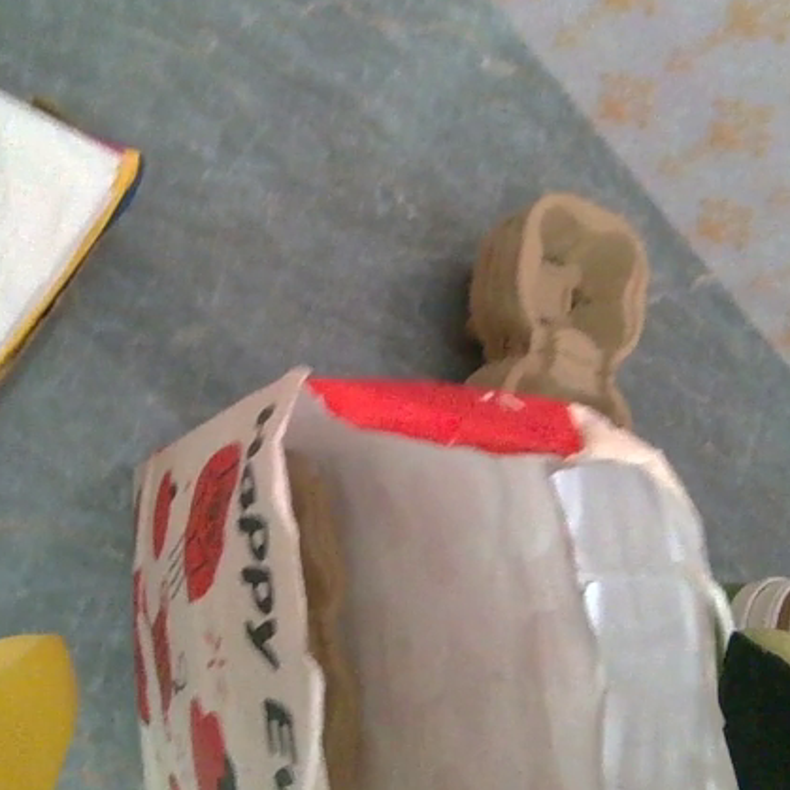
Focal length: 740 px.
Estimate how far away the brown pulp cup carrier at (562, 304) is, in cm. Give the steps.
Actual size ≈ 11.7 cm
Endpoints: (472, 291), (644, 317)
Size in the image = sqrt((644 - 472)^2 + (317 - 291)^2) = 174 px
Distance from the camera = focal length * actual size / size in the image = 740 * 11.7 / 174 = 49.8 cm
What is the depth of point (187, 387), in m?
0.432
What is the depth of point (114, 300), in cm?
42.0
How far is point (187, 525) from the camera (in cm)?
25.9
